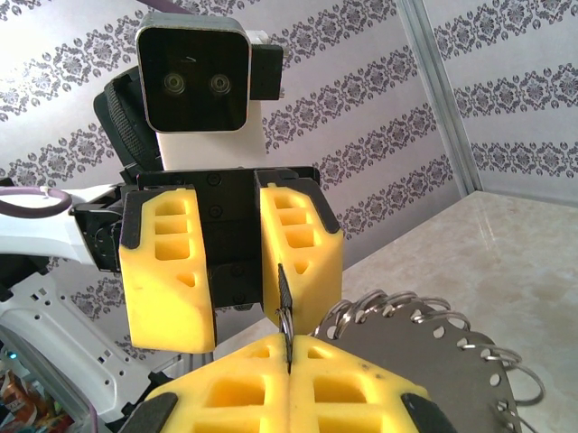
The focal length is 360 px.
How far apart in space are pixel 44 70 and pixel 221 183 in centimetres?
66.0

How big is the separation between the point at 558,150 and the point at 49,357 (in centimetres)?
84.5

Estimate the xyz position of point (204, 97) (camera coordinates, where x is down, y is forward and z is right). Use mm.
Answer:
(-53, 153, -36)

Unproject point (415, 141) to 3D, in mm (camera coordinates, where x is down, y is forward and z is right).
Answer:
(-186, 834, 298)

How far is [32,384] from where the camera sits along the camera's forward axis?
824 mm

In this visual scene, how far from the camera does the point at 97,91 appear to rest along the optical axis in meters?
0.651

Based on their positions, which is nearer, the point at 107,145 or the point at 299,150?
the point at 107,145

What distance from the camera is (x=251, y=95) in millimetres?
159

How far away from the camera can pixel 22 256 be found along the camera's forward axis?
393mm

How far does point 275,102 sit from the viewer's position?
0.737m

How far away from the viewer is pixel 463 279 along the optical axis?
58.7 centimetres

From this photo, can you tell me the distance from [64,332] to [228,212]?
0.363m

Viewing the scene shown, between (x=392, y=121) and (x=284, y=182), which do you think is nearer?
(x=284, y=182)

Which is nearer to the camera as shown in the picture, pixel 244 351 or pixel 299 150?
pixel 244 351

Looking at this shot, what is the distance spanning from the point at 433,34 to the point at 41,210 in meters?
0.795

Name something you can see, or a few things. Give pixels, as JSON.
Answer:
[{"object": "perforated grey disc", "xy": [433, 361]}]

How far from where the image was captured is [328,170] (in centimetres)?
79.6

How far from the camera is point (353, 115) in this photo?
2.572 feet
